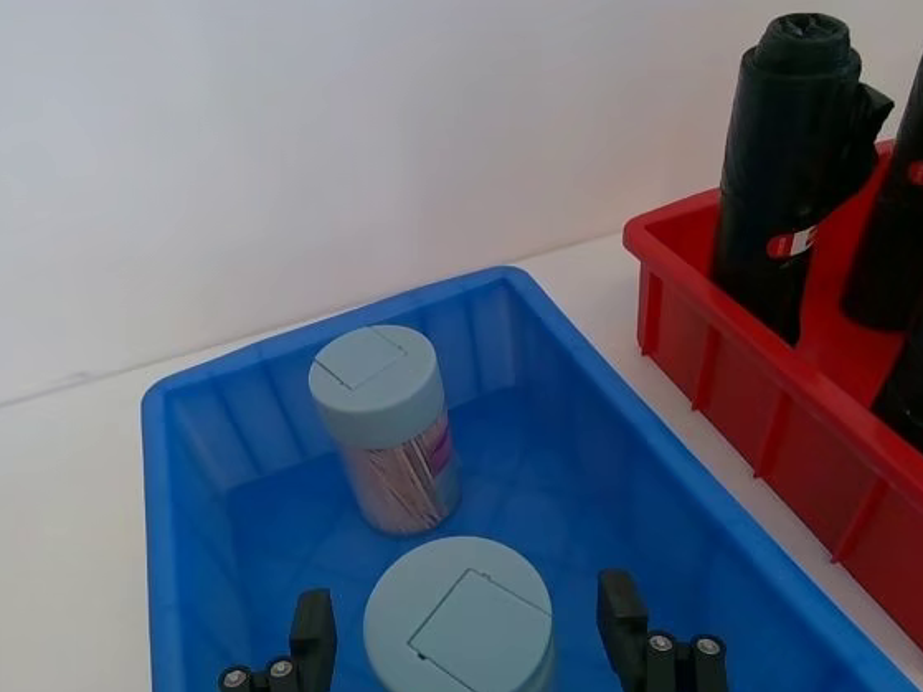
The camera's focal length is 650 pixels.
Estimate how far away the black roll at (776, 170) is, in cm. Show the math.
True size ≈ 4.9 cm
Endpoints: (725, 156), (854, 192)
Size in the image = √((854 - 725)² + (192 - 156)²) = 134 px
Distance = focal length · true size / size in the image = 650 · 4.9 / 134 = 23.8 cm
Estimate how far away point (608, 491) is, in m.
0.259
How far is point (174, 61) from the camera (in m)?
0.307
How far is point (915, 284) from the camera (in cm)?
30.5
